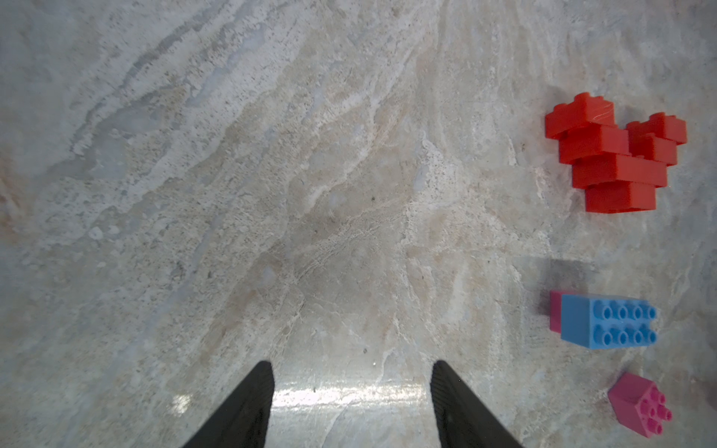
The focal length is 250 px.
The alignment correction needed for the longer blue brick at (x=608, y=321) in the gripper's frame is 18 centimeters to the right and 5 centimeters down.
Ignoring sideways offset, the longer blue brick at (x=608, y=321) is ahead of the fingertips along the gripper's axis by 7 centimeters.
